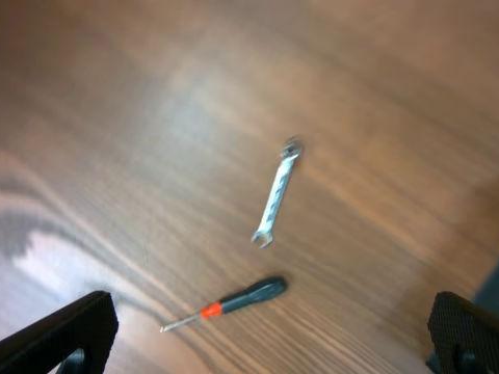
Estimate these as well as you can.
> The screwdriver seen at [269, 287]: nearer than 16 cm to the end effector's fingertips?
Nope
> How deep is the small silver wrench seen at [292, 150] relative to the fingertips, in the gripper's pointing direction? I need it in centimetres.
30.0
> What side-to-side motion aligns the claw with the small silver wrench seen at [292, 150]? I need it in centimetres. Count right as positive.
+1.9
